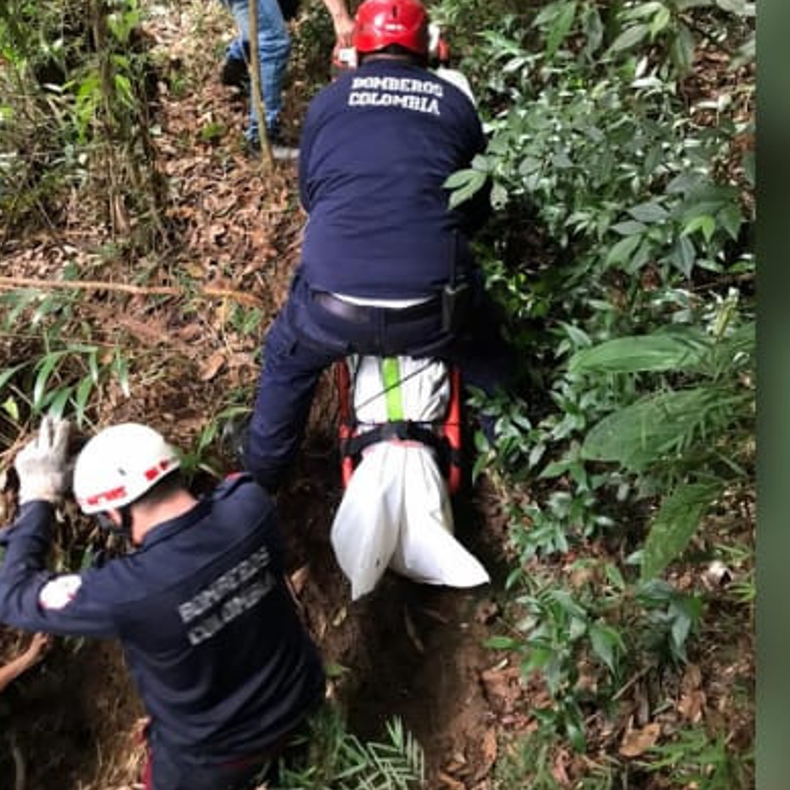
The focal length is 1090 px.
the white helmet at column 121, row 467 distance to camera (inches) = 106
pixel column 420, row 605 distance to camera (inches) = 118
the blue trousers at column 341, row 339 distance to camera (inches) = 112
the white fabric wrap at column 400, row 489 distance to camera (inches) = 110
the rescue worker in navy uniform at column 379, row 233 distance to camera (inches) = 111
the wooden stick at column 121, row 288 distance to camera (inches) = 129
